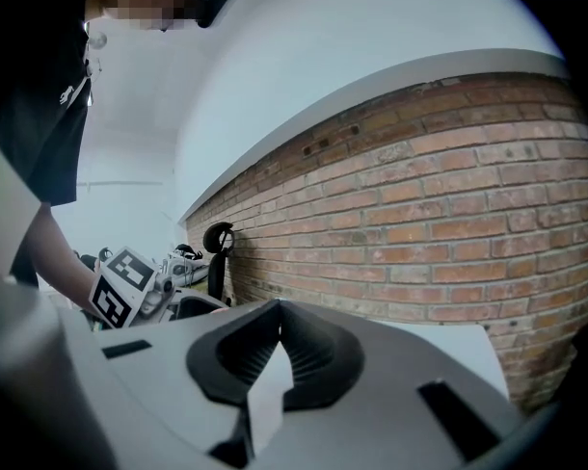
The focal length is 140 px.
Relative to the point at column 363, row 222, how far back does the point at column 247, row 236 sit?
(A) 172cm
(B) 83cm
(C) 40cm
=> (C) 40cm
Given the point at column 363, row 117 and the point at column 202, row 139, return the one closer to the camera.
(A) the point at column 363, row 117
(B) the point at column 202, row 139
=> (A) the point at column 363, row 117
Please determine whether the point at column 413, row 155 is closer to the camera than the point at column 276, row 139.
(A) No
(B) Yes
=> (B) Yes
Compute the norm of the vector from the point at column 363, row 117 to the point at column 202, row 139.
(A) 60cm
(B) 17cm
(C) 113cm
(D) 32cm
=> (C) 113cm
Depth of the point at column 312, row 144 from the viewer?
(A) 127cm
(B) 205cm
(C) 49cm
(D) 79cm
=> (C) 49cm
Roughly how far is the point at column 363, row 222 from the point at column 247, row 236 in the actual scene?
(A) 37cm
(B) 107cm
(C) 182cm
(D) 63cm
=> (D) 63cm
